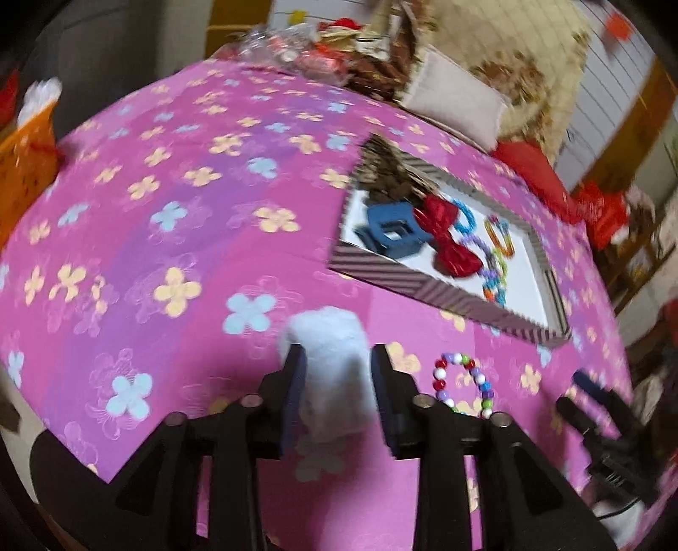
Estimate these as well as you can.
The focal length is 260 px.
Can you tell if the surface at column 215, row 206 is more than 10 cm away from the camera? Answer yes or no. yes
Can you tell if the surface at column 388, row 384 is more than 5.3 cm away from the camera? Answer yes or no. yes
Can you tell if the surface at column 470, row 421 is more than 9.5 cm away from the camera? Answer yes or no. no
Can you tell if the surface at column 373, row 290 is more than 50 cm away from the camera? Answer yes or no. no
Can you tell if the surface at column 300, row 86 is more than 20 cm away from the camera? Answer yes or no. yes
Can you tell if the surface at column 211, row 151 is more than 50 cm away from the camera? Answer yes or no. no
